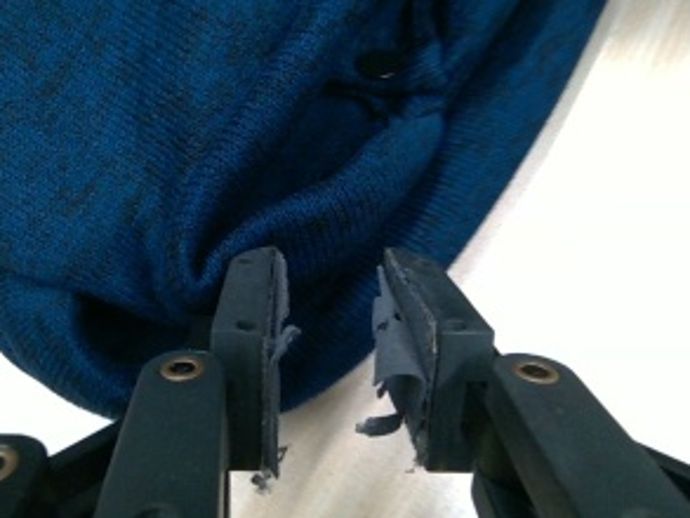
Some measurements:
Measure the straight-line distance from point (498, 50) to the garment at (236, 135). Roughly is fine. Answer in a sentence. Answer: Measured point to point, point (498, 50) and the garment at (236, 135) are 86 mm apart.
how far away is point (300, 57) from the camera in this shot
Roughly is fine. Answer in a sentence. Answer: From the lens, point (300, 57) is about 135 mm away.
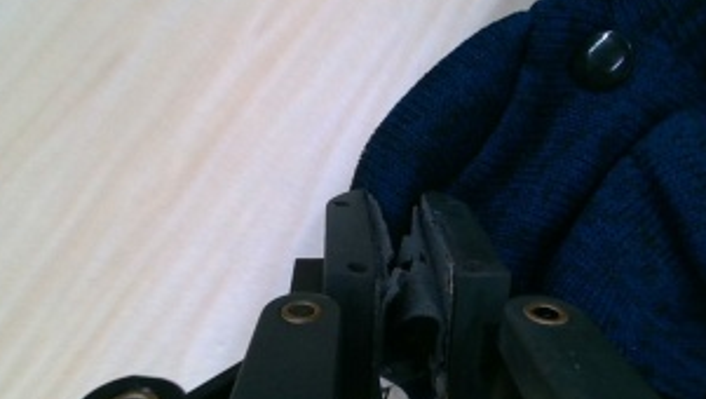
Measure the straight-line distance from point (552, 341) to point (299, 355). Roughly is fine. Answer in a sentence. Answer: Measured point to point, point (552, 341) and point (299, 355) are 32 mm apart.
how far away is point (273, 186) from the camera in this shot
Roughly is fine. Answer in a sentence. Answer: From the lens, point (273, 186) is about 194 mm away.
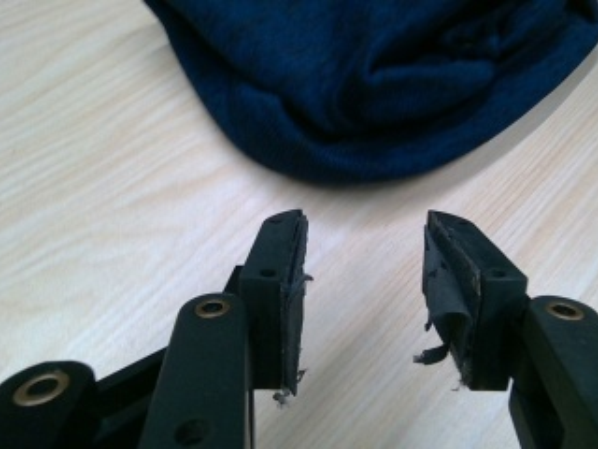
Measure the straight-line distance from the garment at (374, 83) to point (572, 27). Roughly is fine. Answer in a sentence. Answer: Measured point to point, the garment at (374, 83) and point (572, 27) are 136 mm apart.
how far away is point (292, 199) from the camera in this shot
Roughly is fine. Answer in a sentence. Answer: From the lens, point (292, 199) is about 176 mm away.
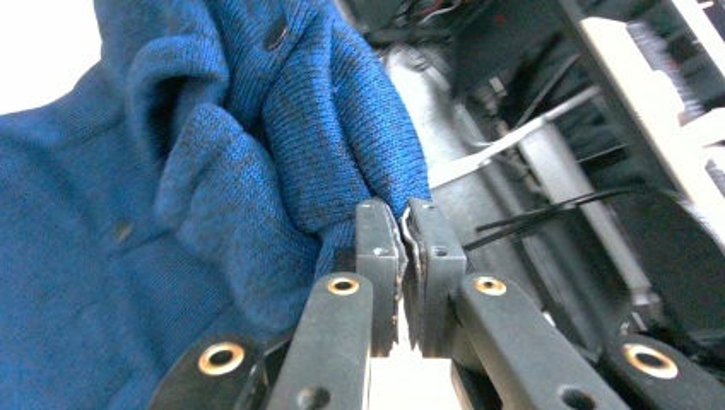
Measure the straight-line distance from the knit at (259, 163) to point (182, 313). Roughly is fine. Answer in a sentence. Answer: Measured point to point, the knit at (259, 163) and point (182, 313) are 96 mm apart.
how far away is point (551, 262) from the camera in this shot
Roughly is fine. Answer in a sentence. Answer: From the lens, point (551, 262) is about 990 mm away.
